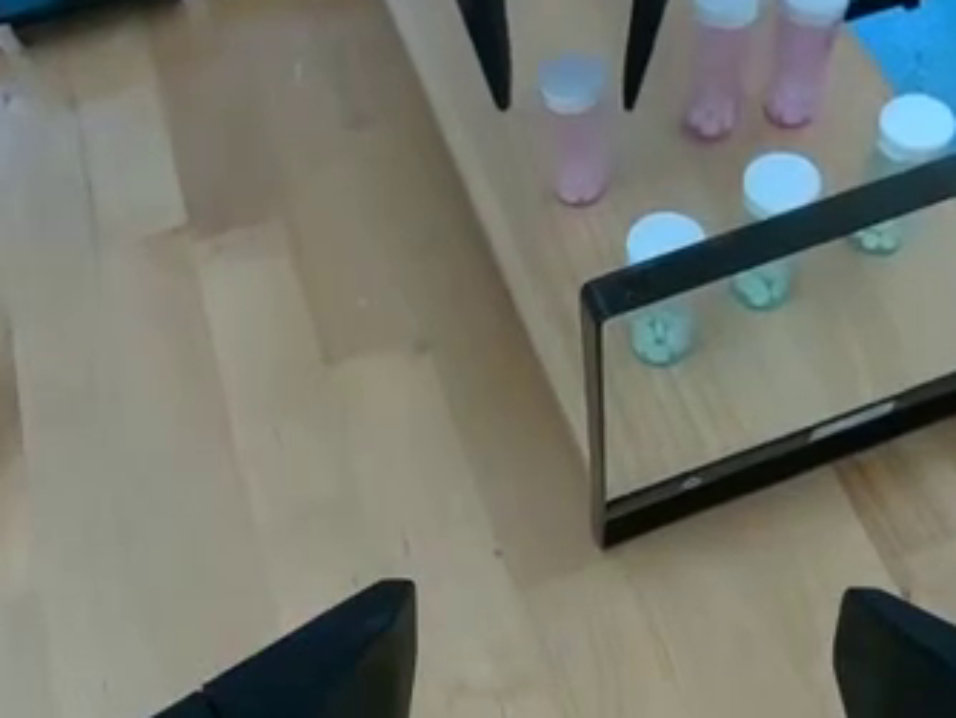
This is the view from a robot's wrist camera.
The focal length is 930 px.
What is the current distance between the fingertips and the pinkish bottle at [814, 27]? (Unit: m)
The pinkish bottle at [814, 27] is located 0.334 m from the end effector's fingertips.
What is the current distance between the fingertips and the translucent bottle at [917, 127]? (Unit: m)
The translucent bottle at [917, 127] is located 0.283 m from the end effector's fingertips.
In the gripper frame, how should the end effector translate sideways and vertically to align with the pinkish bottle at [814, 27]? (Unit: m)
The sideways and vertical offset from the gripper's axis to the pinkish bottle at [814, 27] is 0.095 m to the right and 0.096 m up.
